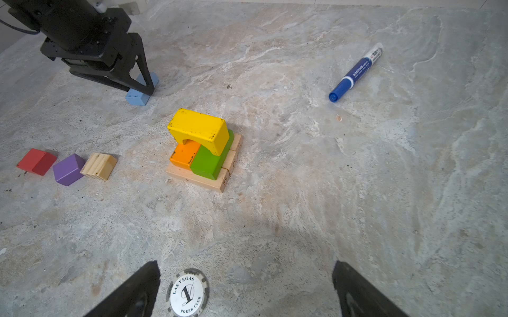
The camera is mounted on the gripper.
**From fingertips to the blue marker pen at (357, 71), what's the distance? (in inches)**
roughly 11.6 inches

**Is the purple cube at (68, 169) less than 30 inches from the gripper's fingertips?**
yes

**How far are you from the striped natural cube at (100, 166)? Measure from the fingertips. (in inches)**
roughly 9.4 inches

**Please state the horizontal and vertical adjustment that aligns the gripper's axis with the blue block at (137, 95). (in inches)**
left 6.7 inches, up 2.3 inches

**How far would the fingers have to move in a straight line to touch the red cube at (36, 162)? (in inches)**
roughly 13.0 inches

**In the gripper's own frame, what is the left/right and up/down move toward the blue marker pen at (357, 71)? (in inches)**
right 6.6 inches, up 3.6 inches

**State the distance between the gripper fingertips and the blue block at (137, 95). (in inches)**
roughly 12.1 inches

